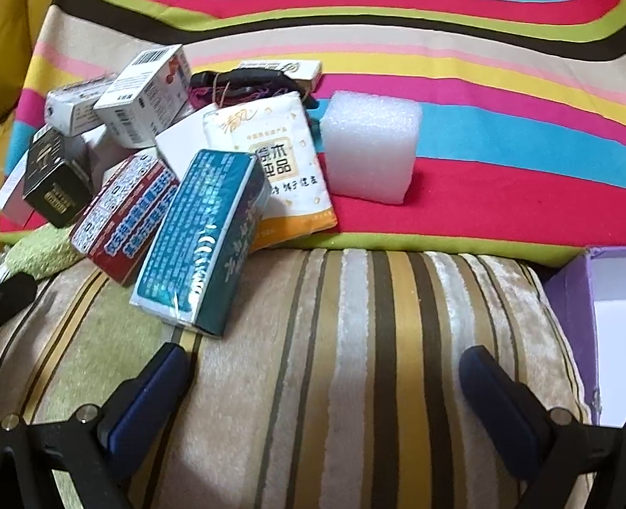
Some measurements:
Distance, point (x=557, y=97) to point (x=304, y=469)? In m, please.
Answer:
0.368 meters
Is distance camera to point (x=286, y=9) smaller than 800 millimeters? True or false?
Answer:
true
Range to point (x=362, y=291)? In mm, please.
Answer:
129 millimeters
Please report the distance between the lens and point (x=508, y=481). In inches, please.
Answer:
2.7 inches
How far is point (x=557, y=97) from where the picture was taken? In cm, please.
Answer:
23.1 centimeters
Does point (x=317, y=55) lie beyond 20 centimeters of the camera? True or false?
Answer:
true
